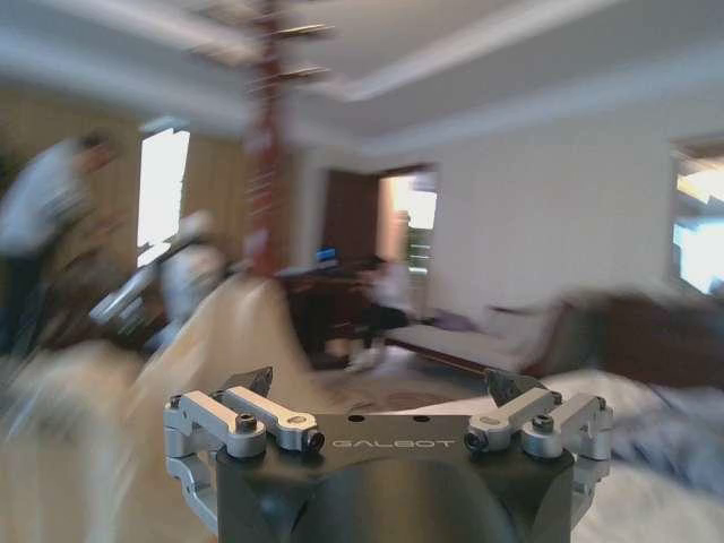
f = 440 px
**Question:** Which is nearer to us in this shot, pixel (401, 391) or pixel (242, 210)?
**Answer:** Pixel (401, 391)

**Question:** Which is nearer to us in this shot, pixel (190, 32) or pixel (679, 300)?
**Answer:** Pixel (679, 300)

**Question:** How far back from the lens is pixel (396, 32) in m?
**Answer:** ~3.15m

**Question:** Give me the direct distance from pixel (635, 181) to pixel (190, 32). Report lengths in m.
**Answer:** ~3.44m

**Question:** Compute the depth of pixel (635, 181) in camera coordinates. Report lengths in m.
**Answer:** ~3.11m

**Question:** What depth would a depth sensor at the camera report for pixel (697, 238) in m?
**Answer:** ~2.76m

